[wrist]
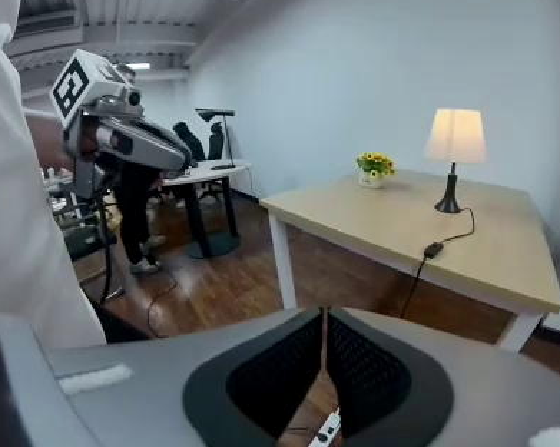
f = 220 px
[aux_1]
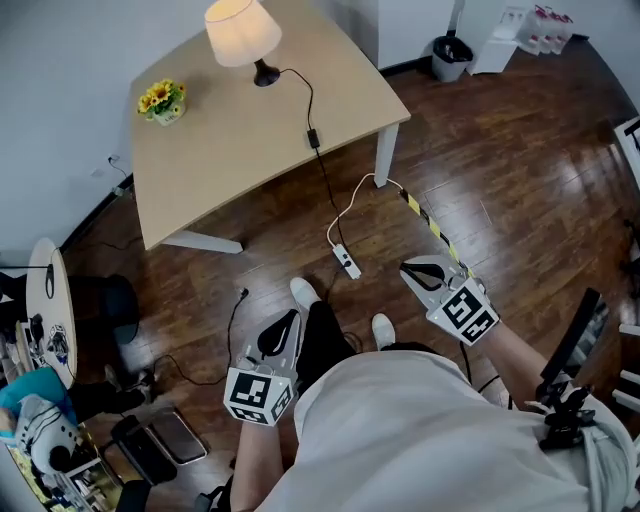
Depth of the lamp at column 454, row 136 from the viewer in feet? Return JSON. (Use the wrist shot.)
{"value_ft": 1.5}
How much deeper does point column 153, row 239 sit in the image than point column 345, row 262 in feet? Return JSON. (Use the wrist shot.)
{"value_ft": 1.7}
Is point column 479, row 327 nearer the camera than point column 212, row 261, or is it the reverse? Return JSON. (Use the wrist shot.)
{"value": "point column 479, row 327"}
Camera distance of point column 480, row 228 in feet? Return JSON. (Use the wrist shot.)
{"value_ft": 1.6}
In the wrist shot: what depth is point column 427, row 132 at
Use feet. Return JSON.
{"value_ft": 3.4}
